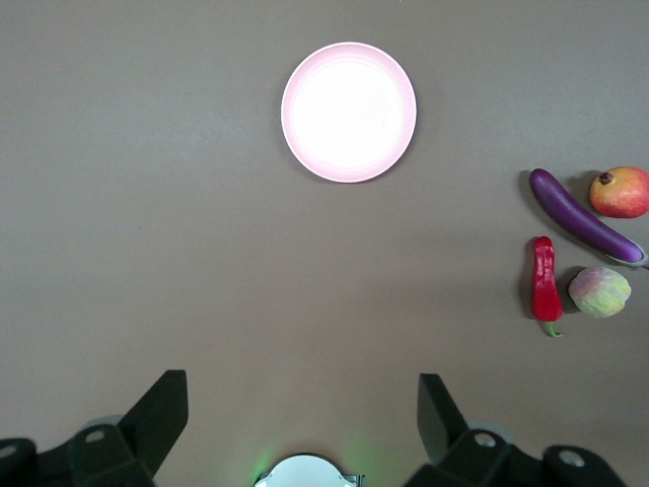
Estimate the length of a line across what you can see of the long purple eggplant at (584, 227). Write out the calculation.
Real span: about 3.9 cm
Edges: (577, 236), (594, 215)
Span in pixels = sqrt((594 - 577)^2 + (236 - 215)^2) = 27 px
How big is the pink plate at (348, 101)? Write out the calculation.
Real span: about 19.8 cm
Edges: (348, 43), (348, 182)
Span in pixels = 182 - 43 = 139 px
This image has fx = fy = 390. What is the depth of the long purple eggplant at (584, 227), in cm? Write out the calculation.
Depth = focal length * real span / span in pixels = 390 * 3.9 / 27 = 56.3 cm
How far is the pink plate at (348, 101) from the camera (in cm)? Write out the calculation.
Depth = focal length * real span / span in pixels = 390 * 19.8 / 139 = 55.6 cm
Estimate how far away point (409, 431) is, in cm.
70.1
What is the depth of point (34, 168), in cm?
62.8
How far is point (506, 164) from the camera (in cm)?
61.2
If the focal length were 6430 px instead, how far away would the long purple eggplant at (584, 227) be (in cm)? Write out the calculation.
Depth = focal length * real span / span in pixels = 6430 * 3.9 / 27 = 928.8 cm
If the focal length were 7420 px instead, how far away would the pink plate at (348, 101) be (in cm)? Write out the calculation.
Depth = focal length * real span / span in pixels = 7420 * 19.8 / 139 = 1056.9 cm
